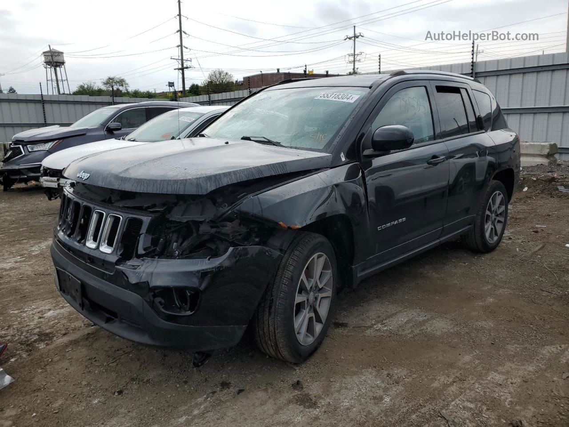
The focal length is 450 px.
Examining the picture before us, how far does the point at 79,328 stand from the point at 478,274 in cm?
366

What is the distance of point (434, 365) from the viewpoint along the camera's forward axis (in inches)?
113

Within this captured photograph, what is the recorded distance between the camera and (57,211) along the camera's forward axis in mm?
7527

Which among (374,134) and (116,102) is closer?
(374,134)

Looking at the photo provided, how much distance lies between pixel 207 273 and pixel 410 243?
79.1 inches

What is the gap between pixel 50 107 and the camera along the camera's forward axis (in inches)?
674

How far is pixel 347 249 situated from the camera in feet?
10.3

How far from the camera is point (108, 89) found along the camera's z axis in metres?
61.2

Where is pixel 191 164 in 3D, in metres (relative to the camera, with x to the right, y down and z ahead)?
(-0.52, -0.27, 2.54)

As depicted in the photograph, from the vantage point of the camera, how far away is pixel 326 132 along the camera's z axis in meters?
3.21

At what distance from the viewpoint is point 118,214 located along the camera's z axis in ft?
8.09

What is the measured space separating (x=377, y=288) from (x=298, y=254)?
1.75m

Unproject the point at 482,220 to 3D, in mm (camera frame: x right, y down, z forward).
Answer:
(2072, 77, 4766)

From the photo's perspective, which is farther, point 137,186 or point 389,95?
point 389,95

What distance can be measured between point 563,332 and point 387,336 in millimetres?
1290

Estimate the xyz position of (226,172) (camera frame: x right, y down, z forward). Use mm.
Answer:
(-305, -217, 2393)

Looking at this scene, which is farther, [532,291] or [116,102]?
[116,102]

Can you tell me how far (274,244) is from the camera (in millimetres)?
2545

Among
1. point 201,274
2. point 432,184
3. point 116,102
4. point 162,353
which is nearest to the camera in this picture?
point 201,274

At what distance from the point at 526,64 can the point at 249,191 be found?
10591 mm

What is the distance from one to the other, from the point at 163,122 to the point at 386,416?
604 cm

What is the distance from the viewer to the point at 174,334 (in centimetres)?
233

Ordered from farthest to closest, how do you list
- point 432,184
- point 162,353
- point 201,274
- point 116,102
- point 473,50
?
point 116,102 → point 473,50 → point 432,184 → point 162,353 → point 201,274
